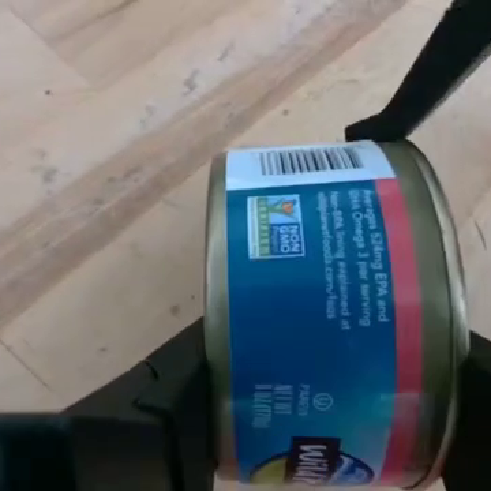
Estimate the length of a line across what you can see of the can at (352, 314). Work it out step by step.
Actual size: about 4.6 cm
Edge pixels: (206, 314), (465, 314)
Apparent size = 465 - 206 = 259 px
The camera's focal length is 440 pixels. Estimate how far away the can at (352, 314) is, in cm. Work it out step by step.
Distance from the camera = focal length * actual size / apparent size = 440 * 4.6 / 259 = 7.8 cm
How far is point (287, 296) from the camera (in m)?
0.077
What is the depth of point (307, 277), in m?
0.078
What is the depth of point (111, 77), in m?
0.165
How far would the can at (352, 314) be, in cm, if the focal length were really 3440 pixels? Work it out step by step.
Distance from the camera = focal length * actual size / apparent size = 3440 * 4.6 / 259 = 61.1 cm
